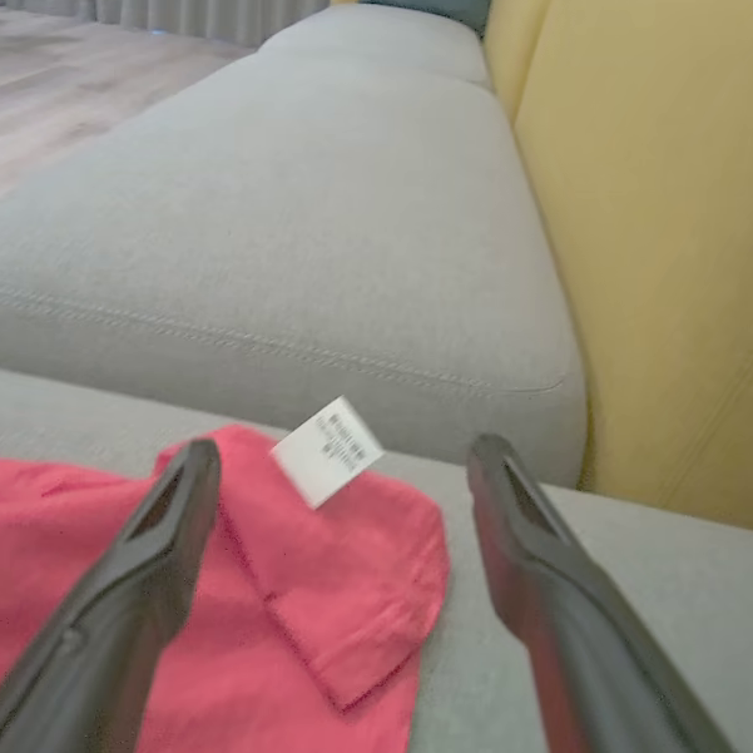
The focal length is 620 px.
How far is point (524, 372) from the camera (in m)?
0.461
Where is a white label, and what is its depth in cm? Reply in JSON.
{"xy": [325, 449], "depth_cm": 21.4}
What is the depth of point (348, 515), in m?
0.225
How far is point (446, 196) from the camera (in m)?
0.657
